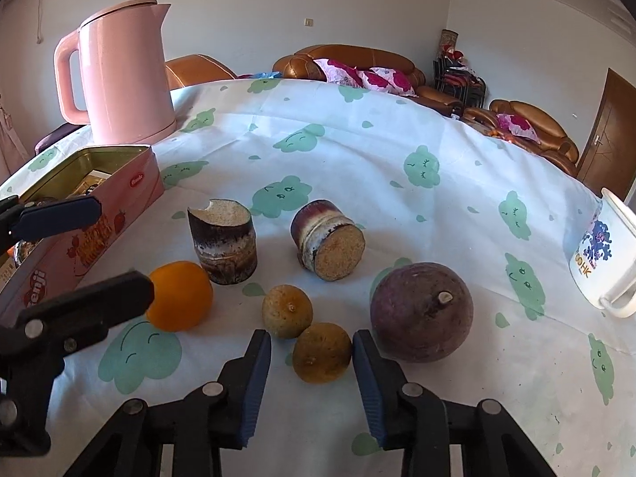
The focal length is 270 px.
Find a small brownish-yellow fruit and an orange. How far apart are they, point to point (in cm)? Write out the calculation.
Small brownish-yellow fruit: pixel (322, 348), depth ≈ 11.3 cm
Orange: pixel (181, 302), depth ≈ 11.6 cm
Offset in the image plane ≈ 6.8 cm
Depth offset = 11.6 - 11.3 = 0.3 cm
Total distance = √(offset in the image plane² + depth offset²) = √(6.8² + 0.3²) = 6.8 cm
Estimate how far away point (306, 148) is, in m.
0.287
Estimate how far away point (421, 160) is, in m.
0.278
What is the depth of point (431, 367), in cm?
12.8
